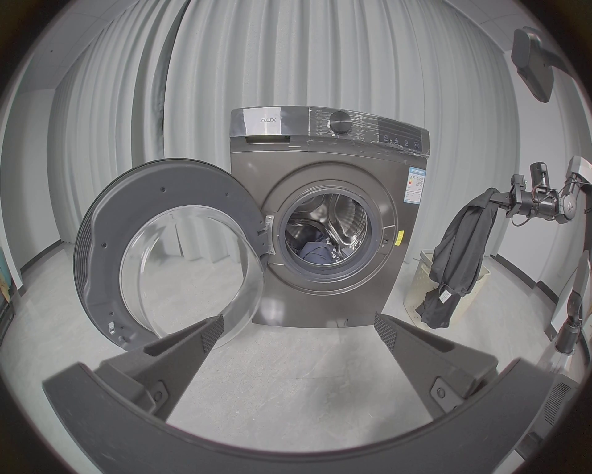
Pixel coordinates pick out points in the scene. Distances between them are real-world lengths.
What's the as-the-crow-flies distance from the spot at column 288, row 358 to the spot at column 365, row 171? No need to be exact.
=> About 29 inches
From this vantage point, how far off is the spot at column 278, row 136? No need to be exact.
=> About 15 inches
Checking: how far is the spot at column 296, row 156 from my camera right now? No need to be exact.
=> About 16 inches
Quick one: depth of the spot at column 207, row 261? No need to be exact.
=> About 44 inches
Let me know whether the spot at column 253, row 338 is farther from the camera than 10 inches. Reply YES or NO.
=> YES
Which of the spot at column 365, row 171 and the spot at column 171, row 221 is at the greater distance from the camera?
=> The spot at column 365, row 171
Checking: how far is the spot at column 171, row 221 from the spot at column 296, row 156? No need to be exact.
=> About 13 inches
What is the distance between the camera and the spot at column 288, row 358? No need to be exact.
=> About 21 inches
